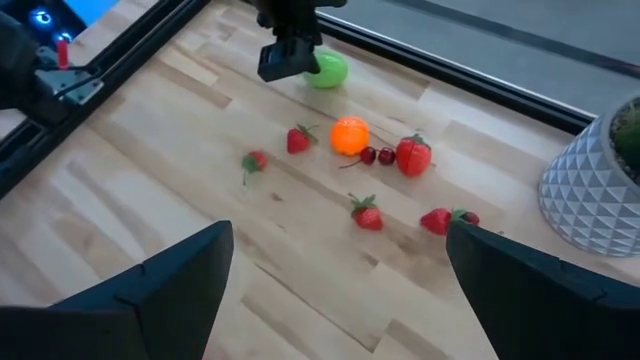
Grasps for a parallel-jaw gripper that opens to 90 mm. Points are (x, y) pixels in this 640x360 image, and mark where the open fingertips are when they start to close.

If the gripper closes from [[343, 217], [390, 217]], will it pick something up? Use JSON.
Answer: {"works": true}

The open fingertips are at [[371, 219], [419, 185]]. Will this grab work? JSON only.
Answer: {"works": false, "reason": "finger_hits_object"}

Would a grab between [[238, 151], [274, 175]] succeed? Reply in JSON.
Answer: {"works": true}

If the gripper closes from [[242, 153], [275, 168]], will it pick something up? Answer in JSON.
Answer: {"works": true}

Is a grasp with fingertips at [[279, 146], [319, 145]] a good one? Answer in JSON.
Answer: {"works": true}

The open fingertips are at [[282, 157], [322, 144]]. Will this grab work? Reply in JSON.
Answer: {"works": false, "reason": "slips"}

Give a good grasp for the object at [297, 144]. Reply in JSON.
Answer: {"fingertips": [[279, 149], [319, 135]]}

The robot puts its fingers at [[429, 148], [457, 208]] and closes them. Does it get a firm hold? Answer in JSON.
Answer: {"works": false, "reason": "slips"}

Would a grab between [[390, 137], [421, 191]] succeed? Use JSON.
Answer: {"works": true}

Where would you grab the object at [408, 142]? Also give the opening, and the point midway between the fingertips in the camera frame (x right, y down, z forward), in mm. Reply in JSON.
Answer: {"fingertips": [[386, 154], [437, 166]], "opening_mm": 64, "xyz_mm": [120, -23, 419]}

